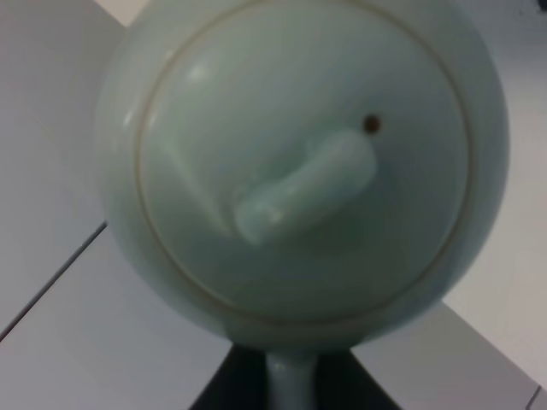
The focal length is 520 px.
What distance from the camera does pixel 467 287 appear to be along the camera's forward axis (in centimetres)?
28.8

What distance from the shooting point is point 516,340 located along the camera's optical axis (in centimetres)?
30.0

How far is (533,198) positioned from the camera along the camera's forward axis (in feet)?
0.653

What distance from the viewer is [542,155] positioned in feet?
0.587

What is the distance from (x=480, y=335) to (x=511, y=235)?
125 mm

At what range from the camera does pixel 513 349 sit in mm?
312

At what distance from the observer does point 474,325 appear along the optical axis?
0.322 m

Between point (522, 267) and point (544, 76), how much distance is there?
4.37 inches

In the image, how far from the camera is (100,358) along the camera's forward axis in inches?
16.10

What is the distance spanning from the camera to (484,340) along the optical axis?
32.8 cm

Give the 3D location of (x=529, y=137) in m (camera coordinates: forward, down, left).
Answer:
(0.177, -0.022, -0.087)

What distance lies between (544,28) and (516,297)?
15.7 centimetres

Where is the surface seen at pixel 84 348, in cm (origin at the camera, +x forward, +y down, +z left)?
(40.9, 11.4, 14.7)

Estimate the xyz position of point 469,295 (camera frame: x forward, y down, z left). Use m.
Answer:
(0.295, 0.053, -0.111)

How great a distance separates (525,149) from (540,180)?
0.015 m

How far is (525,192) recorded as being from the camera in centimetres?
19.9
